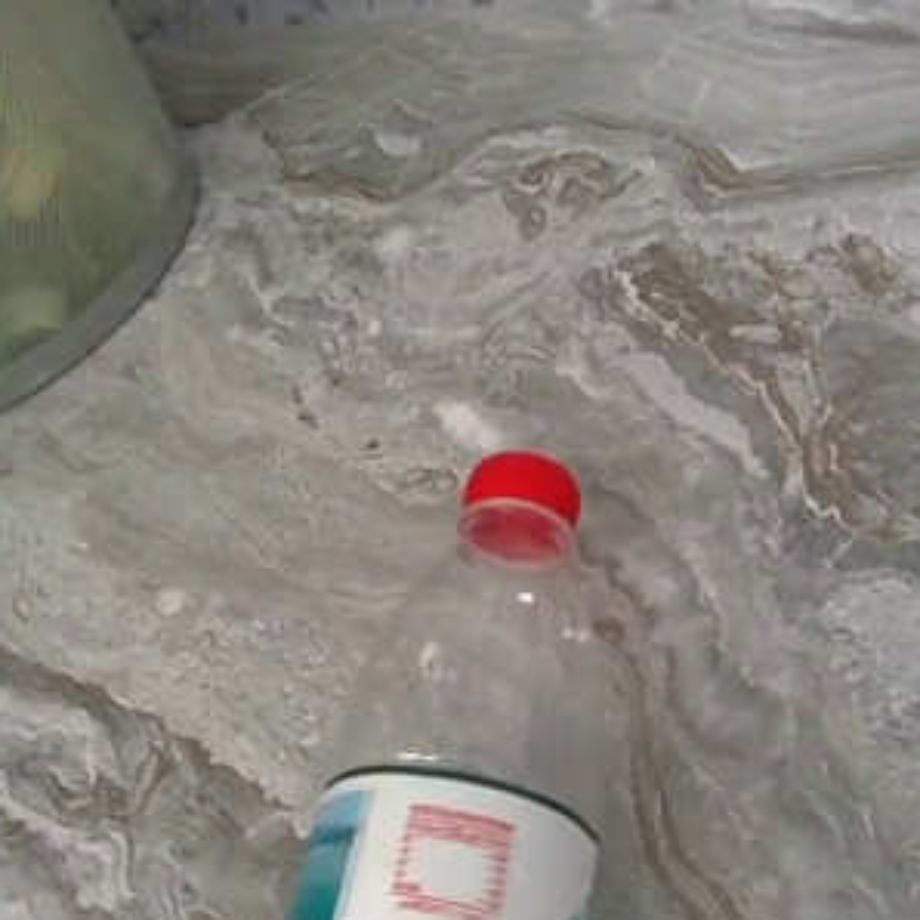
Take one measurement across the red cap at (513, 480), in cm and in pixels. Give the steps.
Real size ≈ 2.8 cm
Edges: (474, 473), (577, 494)
Size in the image = √((577 − 474)² + (494 − 473)²) = 105 px
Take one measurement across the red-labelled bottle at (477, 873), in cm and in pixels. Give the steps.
Real size ≈ 6.2 cm
Edges: (309, 827), (589, 904)
Size in the image = √((589 − 309)² + (904 − 827)²) = 290 px
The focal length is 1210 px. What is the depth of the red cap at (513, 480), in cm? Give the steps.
Depth = focal length × real size / size in the image = 1210 × 2.8 / 105 = 32.3 cm
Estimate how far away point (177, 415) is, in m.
0.459
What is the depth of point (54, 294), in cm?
48.3
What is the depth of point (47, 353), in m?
0.494
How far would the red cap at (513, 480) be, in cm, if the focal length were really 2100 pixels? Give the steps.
Depth = focal length × real size / size in the image = 2100 × 2.8 / 105 = 56.0 cm
